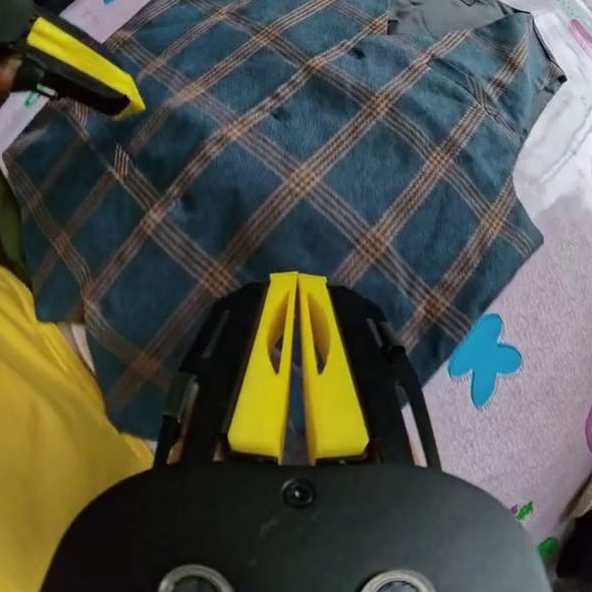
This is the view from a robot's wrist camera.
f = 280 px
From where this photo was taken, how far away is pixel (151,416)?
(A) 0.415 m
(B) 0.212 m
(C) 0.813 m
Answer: B
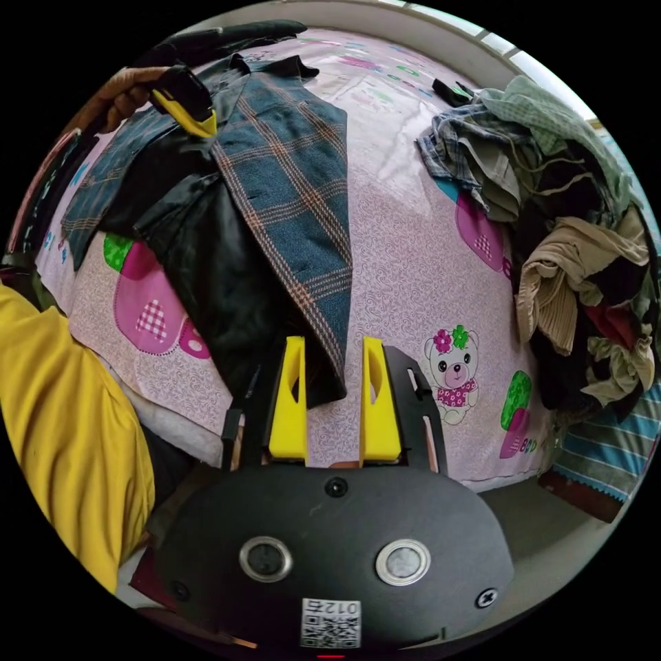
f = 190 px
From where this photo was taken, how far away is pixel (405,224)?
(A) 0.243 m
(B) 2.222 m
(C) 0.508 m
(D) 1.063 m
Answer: A
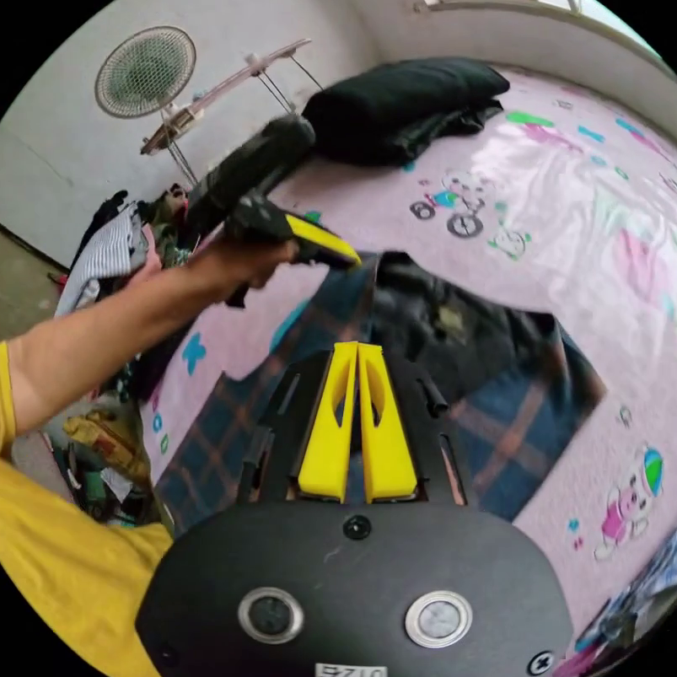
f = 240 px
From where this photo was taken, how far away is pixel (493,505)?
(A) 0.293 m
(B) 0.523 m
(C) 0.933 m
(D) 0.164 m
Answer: D
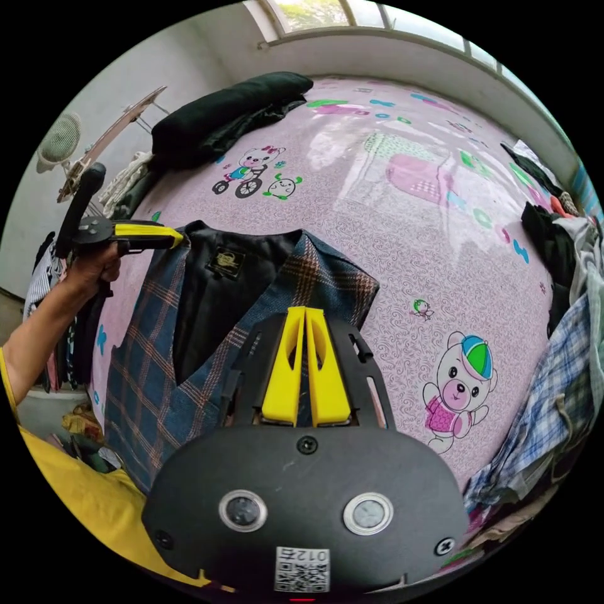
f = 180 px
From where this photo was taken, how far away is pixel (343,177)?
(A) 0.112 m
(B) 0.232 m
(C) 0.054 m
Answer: B
